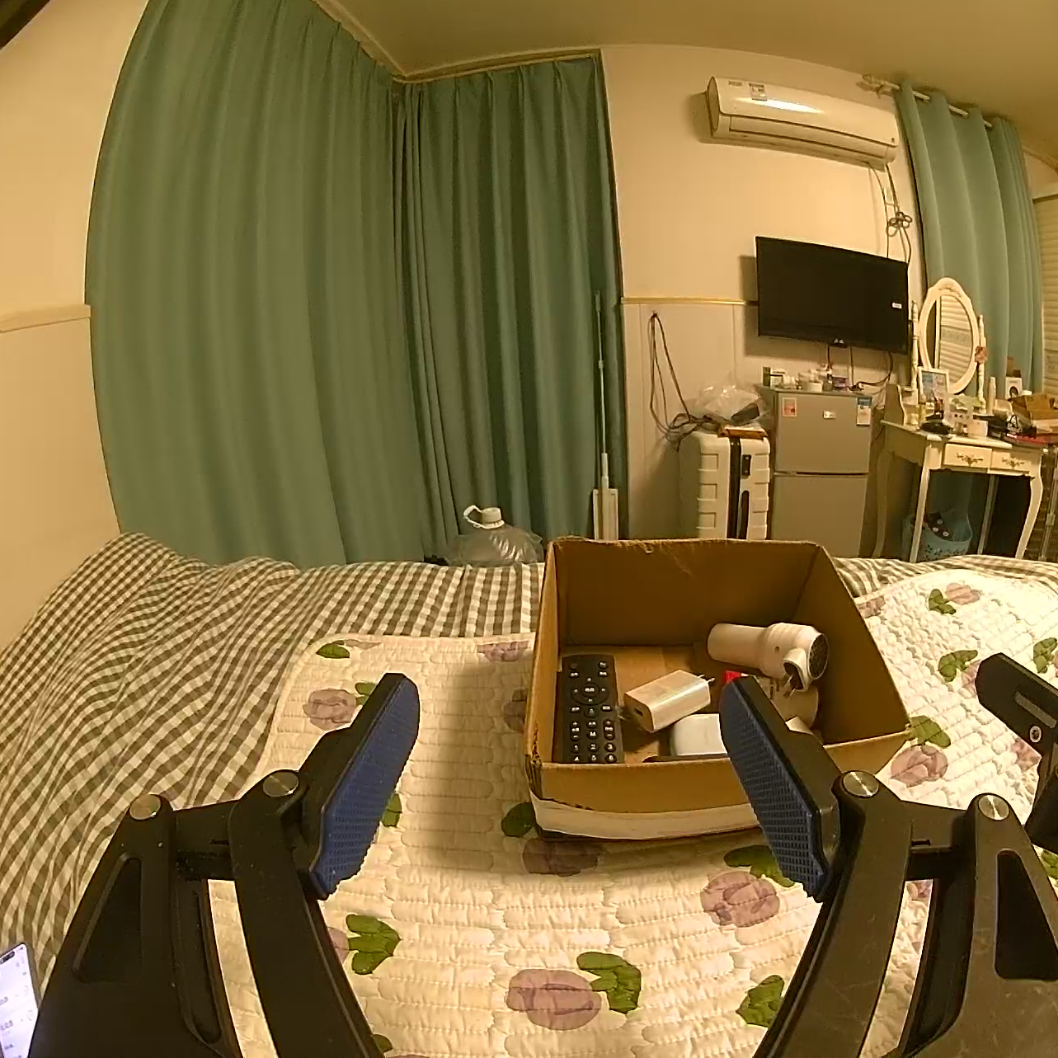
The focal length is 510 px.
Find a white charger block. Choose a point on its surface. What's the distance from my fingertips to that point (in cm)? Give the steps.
Where the fingertips would meet: pixel (564, 682), depth ≈ 13.1 cm
White charger block: pixel (660, 702), depth ≈ 34.3 cm
Forward = object depth - fingertip depth = 34.3 - 13.1 = 21.2 cm
Right of the fingertips ≈ 6.7 cm
Down from the fingertips ≈ 7.2 cm
Total distance = √(forward² + right² + down²) = √(21.2² + 6.7² + 7.2²) = 23.4 cm
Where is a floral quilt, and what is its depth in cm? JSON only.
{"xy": [482, 933], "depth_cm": 22.1}
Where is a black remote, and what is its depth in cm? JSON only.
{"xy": [587, 687], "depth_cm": 37.5}
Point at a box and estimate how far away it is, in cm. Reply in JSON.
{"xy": [637, 602], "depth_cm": 40.2}
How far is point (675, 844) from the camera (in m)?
0.283
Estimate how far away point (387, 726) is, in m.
0.096
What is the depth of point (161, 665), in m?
0.388
